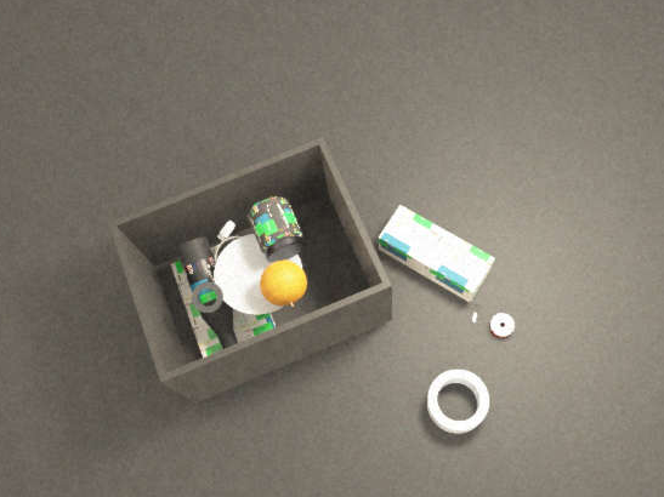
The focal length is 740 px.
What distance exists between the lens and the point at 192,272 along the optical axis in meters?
1.343

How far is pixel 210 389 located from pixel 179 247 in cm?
26.4

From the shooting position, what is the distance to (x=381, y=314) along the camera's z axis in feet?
4.401

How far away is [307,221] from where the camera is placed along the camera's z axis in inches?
58.63

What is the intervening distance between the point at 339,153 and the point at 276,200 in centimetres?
29.3

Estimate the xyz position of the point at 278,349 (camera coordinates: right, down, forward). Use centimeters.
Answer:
(-9.2, 17.5, 127.8)

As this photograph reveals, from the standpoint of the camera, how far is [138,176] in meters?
1.557

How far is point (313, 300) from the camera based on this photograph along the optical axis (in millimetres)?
1431

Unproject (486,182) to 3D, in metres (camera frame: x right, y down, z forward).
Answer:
(0.311, -0.133, 1.492)

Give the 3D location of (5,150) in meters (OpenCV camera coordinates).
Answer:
(-0.702, -0.210, 1.603)

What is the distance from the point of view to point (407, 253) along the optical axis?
4.530ft

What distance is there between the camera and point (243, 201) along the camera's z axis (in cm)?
138.2

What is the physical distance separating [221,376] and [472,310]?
1.587ft

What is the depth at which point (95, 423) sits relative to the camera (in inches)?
54.49

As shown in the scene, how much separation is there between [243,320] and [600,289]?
68.0 cm

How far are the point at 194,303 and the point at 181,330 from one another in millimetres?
176

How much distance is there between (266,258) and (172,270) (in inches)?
9.90

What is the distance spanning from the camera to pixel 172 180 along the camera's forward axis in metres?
1.548
